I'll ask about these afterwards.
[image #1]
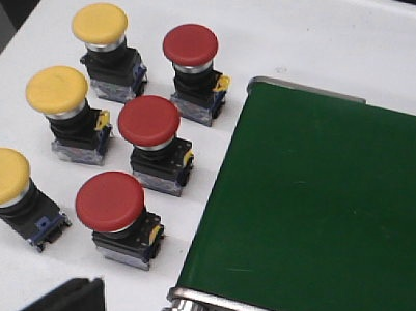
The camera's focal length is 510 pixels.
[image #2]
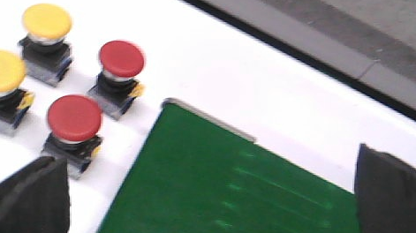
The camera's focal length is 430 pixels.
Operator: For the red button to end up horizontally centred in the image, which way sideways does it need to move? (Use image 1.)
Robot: right
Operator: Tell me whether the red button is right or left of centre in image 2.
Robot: left
